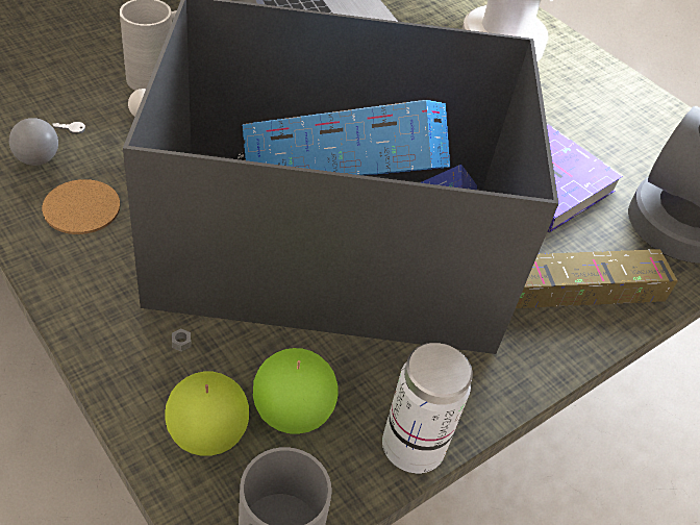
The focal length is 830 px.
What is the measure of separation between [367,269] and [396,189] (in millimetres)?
108

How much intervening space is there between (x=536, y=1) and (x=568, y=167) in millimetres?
289

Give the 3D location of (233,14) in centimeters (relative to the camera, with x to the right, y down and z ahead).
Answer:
(-12.6, -27.0, 89.6)

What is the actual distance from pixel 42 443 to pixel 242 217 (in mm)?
859

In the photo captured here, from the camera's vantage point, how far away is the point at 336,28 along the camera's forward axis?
35.50 inches

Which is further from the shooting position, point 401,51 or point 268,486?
point 401,51

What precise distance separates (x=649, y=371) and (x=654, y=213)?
2.480 feet

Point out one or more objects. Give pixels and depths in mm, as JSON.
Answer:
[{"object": "jar", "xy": [426, 406], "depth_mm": 696}, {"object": "nut", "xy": [181, 345], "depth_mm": 832}, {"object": "box", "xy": [355, 140], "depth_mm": 812}]

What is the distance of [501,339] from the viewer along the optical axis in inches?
34.12

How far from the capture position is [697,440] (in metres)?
1.584

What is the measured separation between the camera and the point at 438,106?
0.816 meters

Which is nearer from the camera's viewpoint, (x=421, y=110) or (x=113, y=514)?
(x=421, y=110)

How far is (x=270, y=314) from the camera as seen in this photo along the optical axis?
2.831 feet

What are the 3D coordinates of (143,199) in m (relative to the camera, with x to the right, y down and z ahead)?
(-0.190, -0.058, 0.753)

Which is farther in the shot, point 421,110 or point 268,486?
point 421,110

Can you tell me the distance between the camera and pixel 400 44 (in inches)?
35.89

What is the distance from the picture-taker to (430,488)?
0.773 m

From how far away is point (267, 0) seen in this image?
1.288 m
